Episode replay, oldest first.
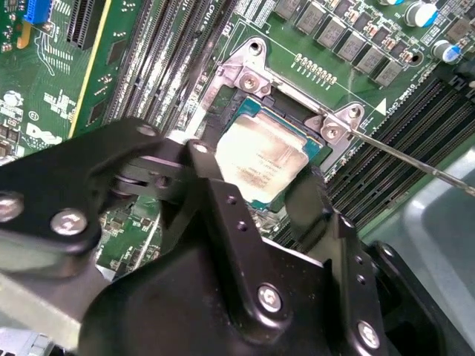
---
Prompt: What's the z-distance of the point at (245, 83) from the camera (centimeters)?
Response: 13.1

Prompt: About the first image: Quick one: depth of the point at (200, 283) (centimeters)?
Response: 6.5

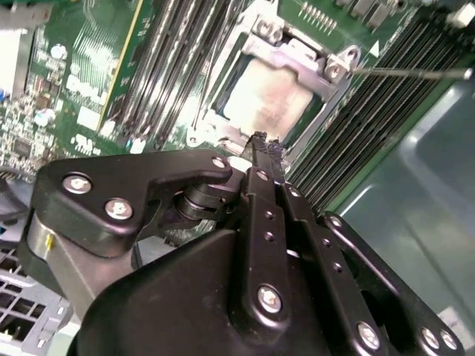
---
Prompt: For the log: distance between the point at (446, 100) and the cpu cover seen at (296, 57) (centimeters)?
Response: 9.8

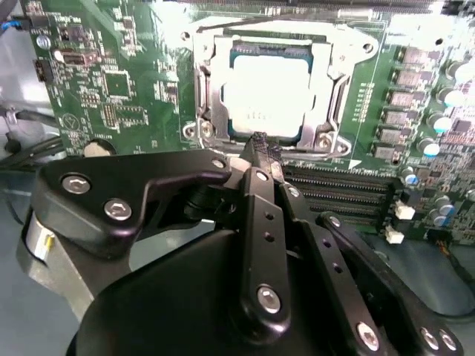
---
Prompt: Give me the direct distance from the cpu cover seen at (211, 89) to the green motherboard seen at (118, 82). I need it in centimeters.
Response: 6.0

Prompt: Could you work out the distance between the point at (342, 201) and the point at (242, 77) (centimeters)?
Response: 10.2

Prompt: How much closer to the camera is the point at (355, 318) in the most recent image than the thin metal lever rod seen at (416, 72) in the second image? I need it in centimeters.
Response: 5.7

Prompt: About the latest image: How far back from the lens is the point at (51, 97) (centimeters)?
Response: 19.2

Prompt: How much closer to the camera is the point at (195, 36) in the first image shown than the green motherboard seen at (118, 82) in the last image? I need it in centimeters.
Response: 5.3

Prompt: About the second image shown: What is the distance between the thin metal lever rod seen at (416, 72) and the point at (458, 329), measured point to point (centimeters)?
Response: 10.7

